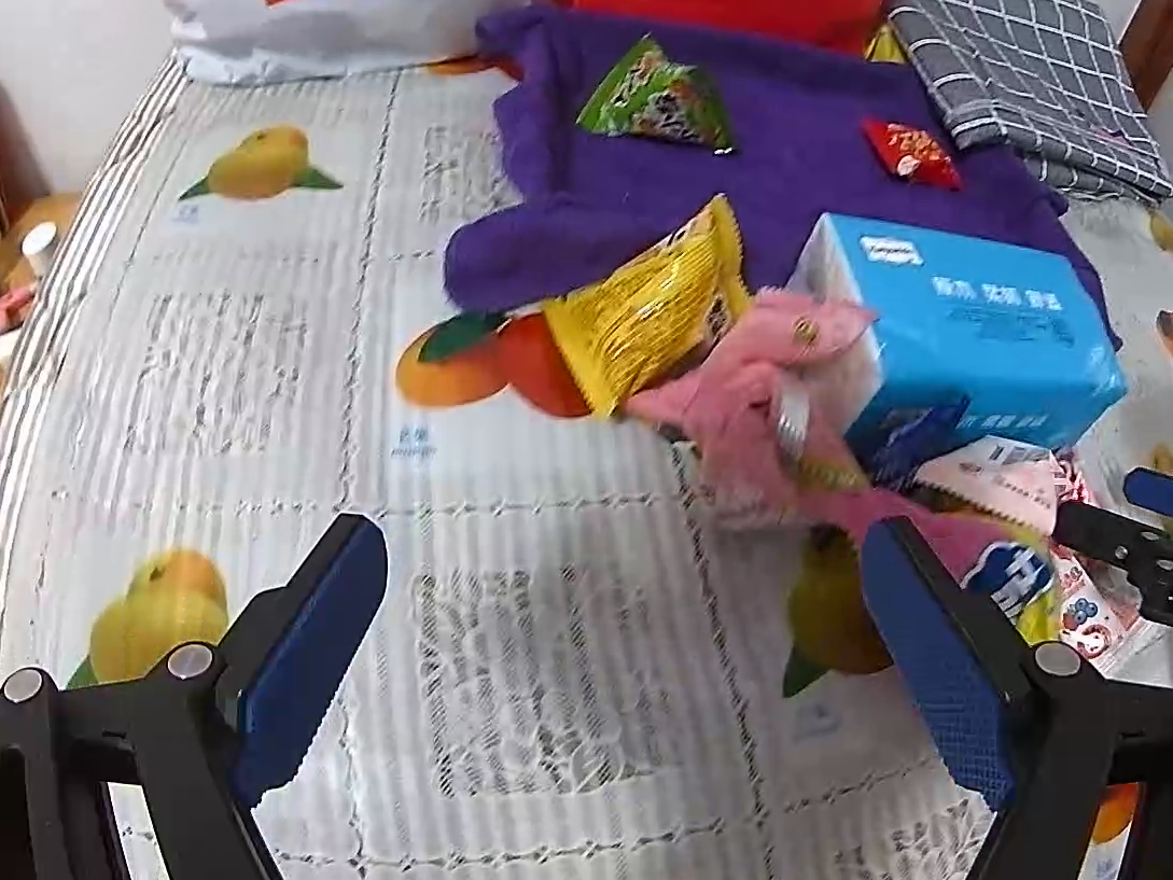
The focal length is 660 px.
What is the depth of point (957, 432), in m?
0.247
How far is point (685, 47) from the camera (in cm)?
41.0
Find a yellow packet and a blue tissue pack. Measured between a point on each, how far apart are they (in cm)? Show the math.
Yellow packet: at (622, 331), depth ≈ 24.4 cm
Blue tissue pack: at (987, 336), depth ≈ 23.8 cm
Difference in the image plane ≈ 14.6 cm
Depth difference = 24.4 − 23.8 = 0.6 cm
Straight-line distance = √(difference in the image plane² + depth difference²) = √(14.6² + 0.6²) = 14.6 cm
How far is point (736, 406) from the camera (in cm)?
19.8
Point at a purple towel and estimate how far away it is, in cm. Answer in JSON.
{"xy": [807, 141], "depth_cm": 39.8}
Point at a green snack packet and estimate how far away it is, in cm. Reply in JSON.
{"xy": [657, 98], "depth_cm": 33.2}
